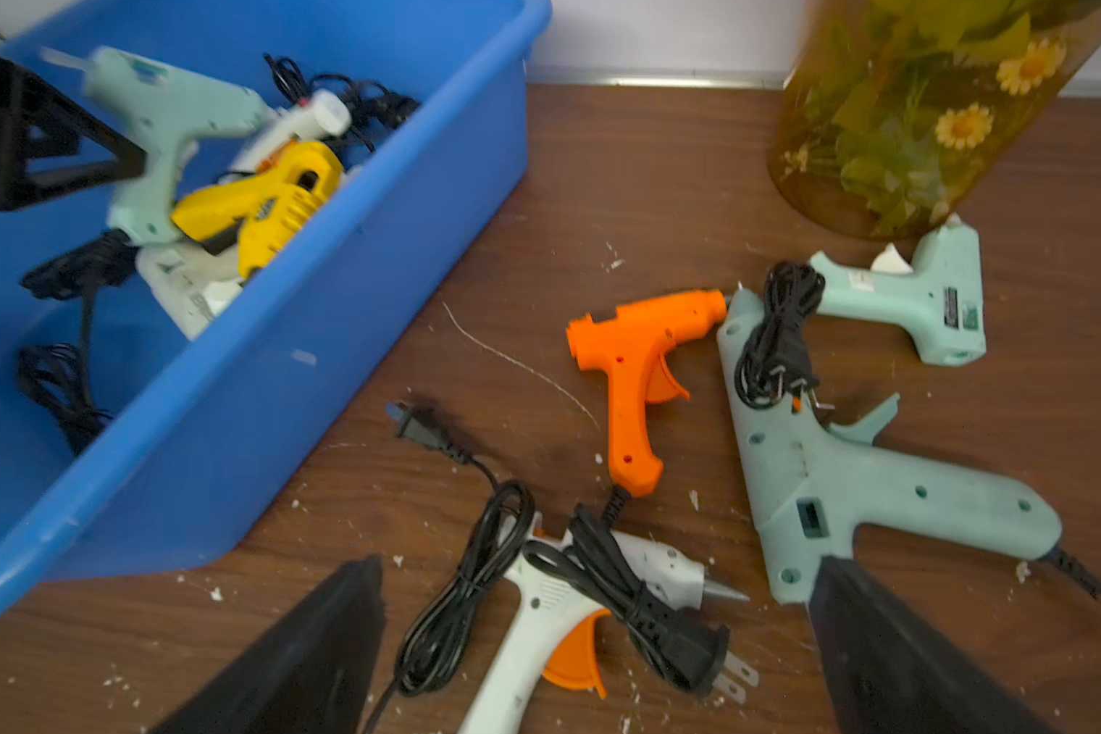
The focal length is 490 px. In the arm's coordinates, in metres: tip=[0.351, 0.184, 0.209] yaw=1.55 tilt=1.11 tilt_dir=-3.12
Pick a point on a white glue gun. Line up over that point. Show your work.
White glue gun: pixel (540, 612)
Spot straight below the gripper: (624, 664)
Error right in the image ≈ -0.039 m
Error up in the image ≈ 0.018 m
Image right, in the arm's axes = (cos(yaw), sin(yaw)) = (cos(1.55), sin(1.55)) = (0.021, 1.000)
Image up, in the arm's axes = (-sin(yaw), cos(yaw)) = (-1.000, 0.021)
Move = error right × image right + error up × image up = -0.039 × (0.021, 1.000) + 0.018 × (-1.000, 0.021) = (-0.019, -0.039) m
New position = tip + move = (0.351, 0.184) + (-0.019, -0.039) = (0.332, 0.145) m
Distance to move = √((-0.019)² + (-0.039)²) = 0.043 m
Lined up to begin with (within 0.02 m)? 0.043 ≥ 0.02, so no
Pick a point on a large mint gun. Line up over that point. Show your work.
Large mint gun: pixel (841, 478)
Spot straight below the gripper: (624, 664)
Error right in the image ≈ 0.114 m
Error up in the image ≈ 0.071 m
Image right, in the arm's axes = (cos(yaw), sin(yaw)) = (cos(1.55), sin(1.55)) = (0.021, 1.000)
Image up, in the arm's axes = (-sin(yaw), cos(yaw)) = (-1.000, 0.021)
Move = error right × image right + error up × image up = 0.114 × (0.021, 1.000) + 0.071 × (-1.000, 0.021) = (-0.069, 0.115) m
New position = tip + move = (0.351, 0.184) + (-0.069, 0.115) = (0.282, 0.299) m
Distance to move = √((-0.069)² + 0.115²) = 0.134 m
Lined up to begin with (within 0.02 m)? 0.134 ≥ 0.02, so no
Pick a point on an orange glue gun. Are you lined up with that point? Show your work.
Orange glue gun: pixel (638, 366)
Spot straight below the gripper: (624, 664)
Error right in the image ≈ 0.016 m
Error up in the image ≈ 0.139 m
Image right, in the arm's axes = (cos(yaw), sin(yaw)) = (cos(1.55), sin(1.55)) = (0.021, 1.000)
Image up, in the arm's axes = (-sin(yaw), cos(yaw)) = (-1.000, 0.021)
Move = error right × image right + error up × image up = 0.016 × (0.021, 1.000) + 0.139 × (-1.000, 0.021) = (-0.139, 0.019) m
New position = tip + move = (0.351, 0.184) + (-0.139, 0.019) = (0.212, 0.203) m
Distance to move = √((-0.139)² + 0.019²) = 0.140 m
Lined up (within 0.02 m)? 0.140 ≥ 0.02, so no
